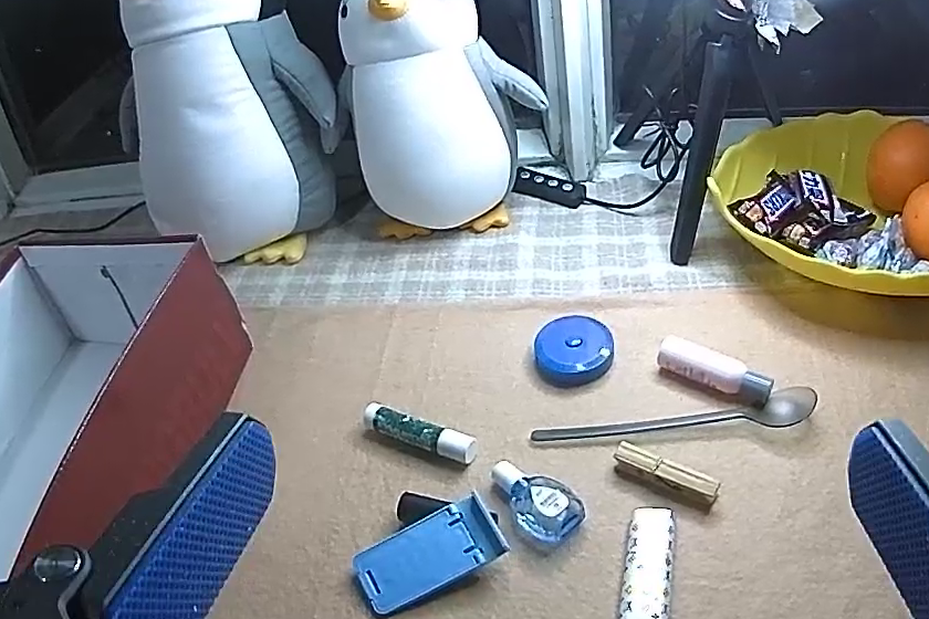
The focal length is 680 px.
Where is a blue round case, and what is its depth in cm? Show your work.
Location: (575, 348)
Opposite edges: (532, 352), (614, 352)
Span in the image = 614 − 532 = 82 px
Actual span ≈ 5.0 cm
Distance from the camera = focal length × actual span / span in the image = 680 × 5.0 / 82 = 41.5 cm
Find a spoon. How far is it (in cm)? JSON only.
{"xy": [678, 420], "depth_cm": 37.7}
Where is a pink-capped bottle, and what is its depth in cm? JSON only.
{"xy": [711, 368], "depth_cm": 38.7}
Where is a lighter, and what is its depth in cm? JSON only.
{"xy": [647, 584], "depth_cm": 29.0}
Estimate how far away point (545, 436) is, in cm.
37.6
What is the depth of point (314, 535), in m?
0.327
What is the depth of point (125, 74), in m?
0.588
